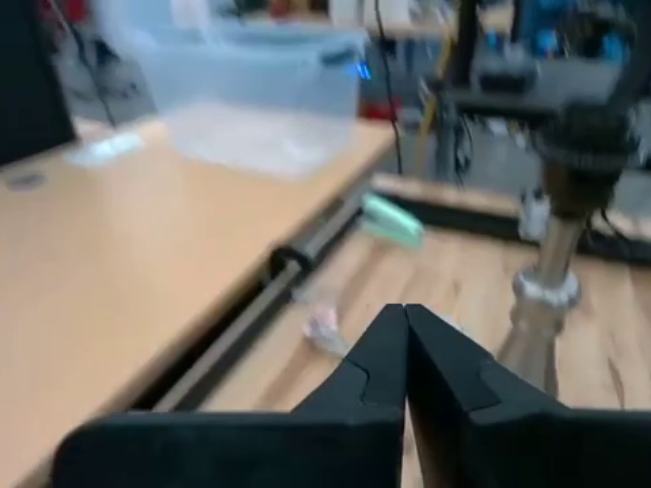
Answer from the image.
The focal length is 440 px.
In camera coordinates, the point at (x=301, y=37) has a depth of 41 in.
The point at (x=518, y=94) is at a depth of 47 in.
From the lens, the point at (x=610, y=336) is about 21 in away.
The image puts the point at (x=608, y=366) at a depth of 19 in.
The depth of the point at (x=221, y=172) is 39 in.
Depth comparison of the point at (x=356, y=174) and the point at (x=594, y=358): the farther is the point at (x=356, y=174).
